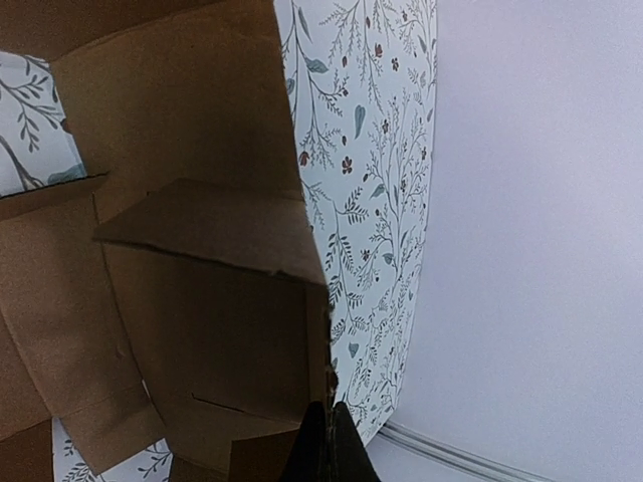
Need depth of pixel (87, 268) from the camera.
About 13.4 cm.
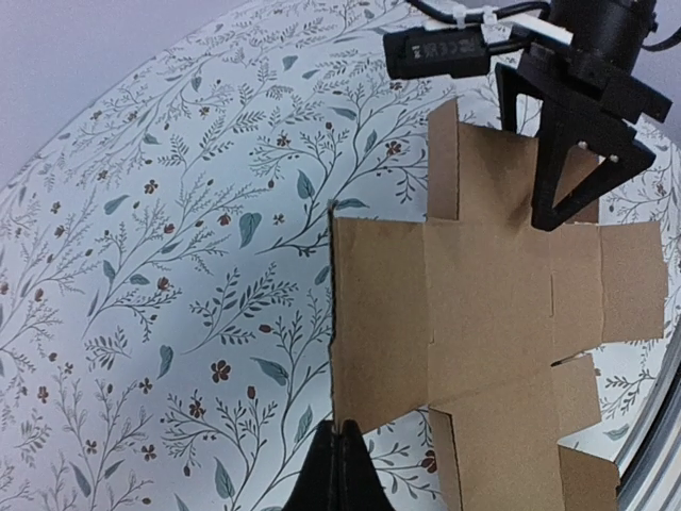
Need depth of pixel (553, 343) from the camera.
About 21.9 cm.
